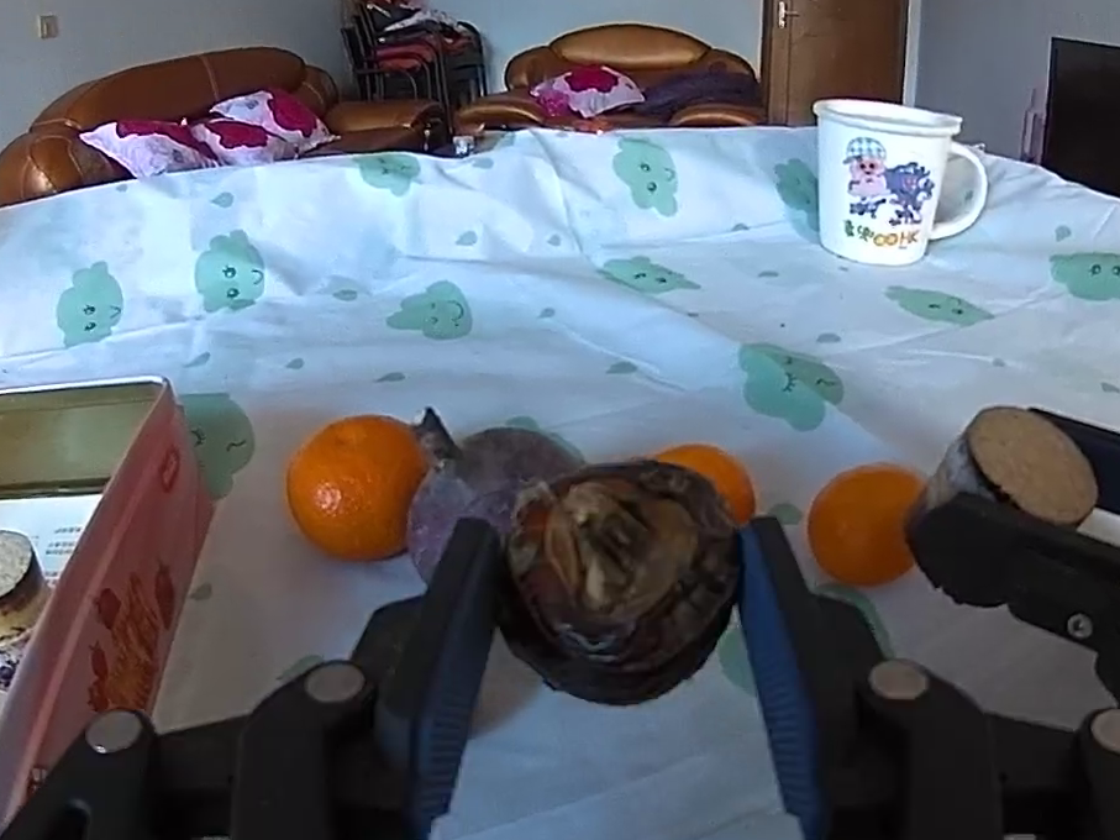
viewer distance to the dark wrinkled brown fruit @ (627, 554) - 107 mm
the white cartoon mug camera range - 436 mm
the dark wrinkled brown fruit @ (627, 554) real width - 34 mm
